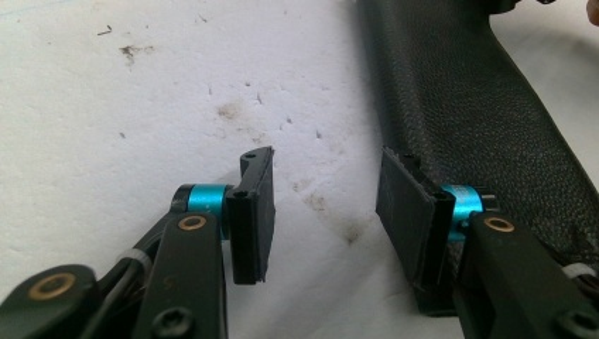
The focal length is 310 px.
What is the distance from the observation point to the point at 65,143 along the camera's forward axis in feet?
0.333

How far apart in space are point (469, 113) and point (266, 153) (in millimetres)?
96

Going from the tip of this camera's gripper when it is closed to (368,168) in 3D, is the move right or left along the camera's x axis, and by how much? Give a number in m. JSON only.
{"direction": "right", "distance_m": 0.019}

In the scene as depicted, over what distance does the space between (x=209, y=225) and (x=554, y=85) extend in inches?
9.79

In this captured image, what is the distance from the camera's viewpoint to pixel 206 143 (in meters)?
0.115

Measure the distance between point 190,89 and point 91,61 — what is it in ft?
0.130

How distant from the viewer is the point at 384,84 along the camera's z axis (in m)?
0.142

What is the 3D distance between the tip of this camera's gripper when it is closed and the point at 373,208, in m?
0.022

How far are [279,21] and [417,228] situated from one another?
0.135 metres

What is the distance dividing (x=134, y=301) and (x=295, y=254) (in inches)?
2.04

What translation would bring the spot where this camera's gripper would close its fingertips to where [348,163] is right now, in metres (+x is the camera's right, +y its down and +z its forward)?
(0.010, -0.009, 0.015)

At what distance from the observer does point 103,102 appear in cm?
11.3

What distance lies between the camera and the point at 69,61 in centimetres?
11.8

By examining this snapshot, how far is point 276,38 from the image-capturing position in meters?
0.157

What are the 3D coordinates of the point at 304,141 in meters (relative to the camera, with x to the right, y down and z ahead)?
(0.003, -0.011, 0.127)

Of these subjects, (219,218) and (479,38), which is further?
(479,38)

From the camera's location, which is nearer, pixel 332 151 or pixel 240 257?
pixel 240 257

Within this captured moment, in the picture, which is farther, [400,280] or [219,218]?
[400,280]

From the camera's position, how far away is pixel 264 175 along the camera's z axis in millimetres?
83

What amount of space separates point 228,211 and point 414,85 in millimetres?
107

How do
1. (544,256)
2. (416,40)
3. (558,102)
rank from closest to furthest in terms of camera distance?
(544,256), (416,40), (558,102)

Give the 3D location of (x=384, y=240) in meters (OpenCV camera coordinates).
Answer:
(0.032, 0.027, 0.113)

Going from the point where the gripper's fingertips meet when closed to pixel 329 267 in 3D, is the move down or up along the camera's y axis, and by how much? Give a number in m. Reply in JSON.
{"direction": "down", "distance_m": 0.027}

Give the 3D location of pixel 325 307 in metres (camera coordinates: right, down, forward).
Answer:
(0.009, 0.044, 0.096)

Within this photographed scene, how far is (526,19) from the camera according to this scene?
9.92 inches

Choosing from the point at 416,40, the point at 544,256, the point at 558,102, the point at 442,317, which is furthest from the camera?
the point at 558,102

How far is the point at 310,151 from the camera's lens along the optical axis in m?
0.126
